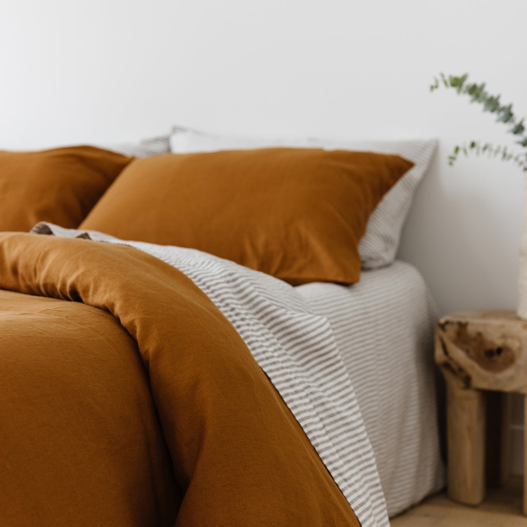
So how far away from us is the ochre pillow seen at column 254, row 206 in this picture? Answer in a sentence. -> I'd estimate 7.1 feet.
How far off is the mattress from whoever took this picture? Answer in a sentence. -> Its depth is about 6.9 feet.
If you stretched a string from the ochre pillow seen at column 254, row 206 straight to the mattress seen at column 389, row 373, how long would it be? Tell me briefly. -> Straight line: 1.5 feet.
